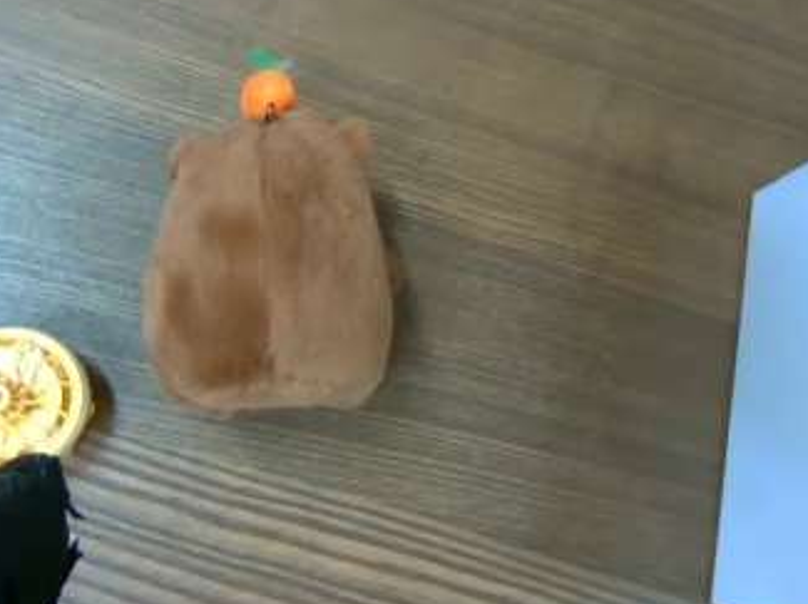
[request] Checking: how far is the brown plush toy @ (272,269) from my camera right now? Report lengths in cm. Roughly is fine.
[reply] roughly 25 cm
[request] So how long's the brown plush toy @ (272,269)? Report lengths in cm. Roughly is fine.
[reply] roughly 12 cm
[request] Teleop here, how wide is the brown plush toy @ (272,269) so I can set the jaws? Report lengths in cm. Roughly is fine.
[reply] roughly 8 cm
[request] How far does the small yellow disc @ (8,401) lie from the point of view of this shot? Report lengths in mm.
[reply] roughly 274 mm
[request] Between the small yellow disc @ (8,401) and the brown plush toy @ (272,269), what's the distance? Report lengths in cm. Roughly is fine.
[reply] roughly 11 cm
